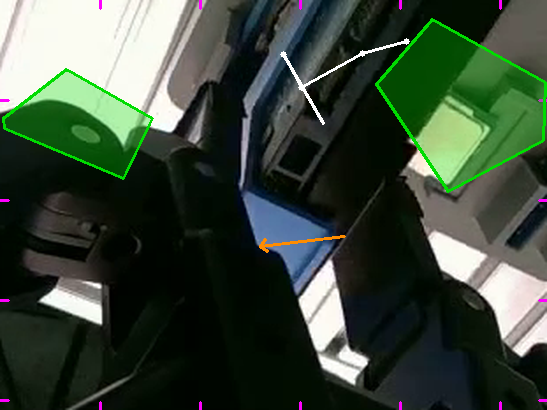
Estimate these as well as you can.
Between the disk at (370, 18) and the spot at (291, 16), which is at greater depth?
The spot at (291, 16)

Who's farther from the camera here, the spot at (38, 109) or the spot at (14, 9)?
The spot at (14, 9)

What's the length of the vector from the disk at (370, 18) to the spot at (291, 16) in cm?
5.4 cm

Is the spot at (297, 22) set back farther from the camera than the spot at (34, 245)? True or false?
True

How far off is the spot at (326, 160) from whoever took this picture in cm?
13.6 cm

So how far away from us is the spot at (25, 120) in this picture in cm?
10.1 cm

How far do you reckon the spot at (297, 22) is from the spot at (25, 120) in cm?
7.6 cm

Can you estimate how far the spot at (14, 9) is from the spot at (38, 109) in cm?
19.6 cm

